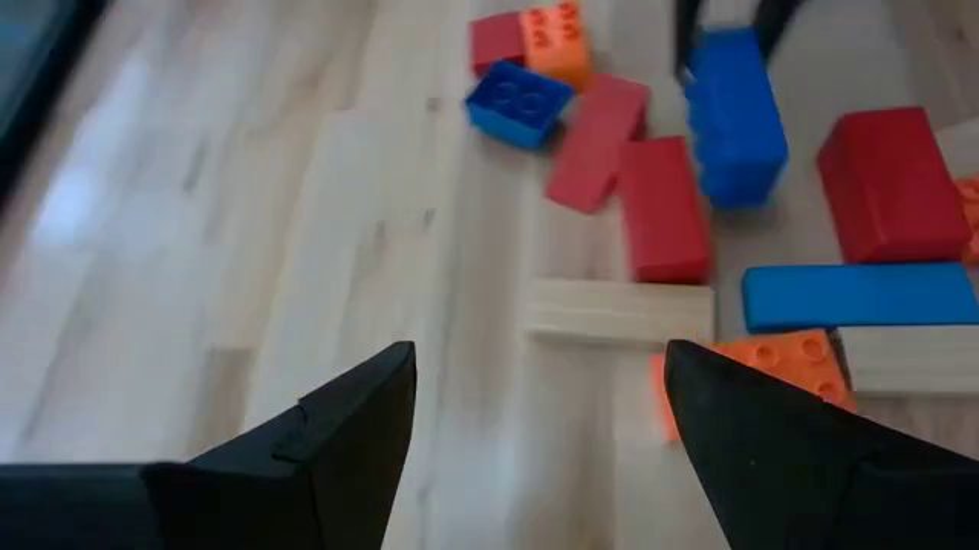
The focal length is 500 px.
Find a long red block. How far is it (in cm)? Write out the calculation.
Position in the image: (892, 196)
Endpoints: (869, 111), (911, 260)
Span in pixels = sqrt((911 - 869)^2 + (260 - 111)^2) = 155 px
Physical span: about 6.2 cm
Depth = focal length * physical span / span in pixels = 500 * 6.2 / 155 = 20.0 cm
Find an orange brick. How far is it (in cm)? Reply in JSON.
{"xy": [793, 356], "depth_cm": 17.9}
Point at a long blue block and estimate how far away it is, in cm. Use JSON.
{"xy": [800, 297], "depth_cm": 19.1}
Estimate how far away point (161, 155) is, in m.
0.32
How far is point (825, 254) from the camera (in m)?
0.21
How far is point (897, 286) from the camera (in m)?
0.19
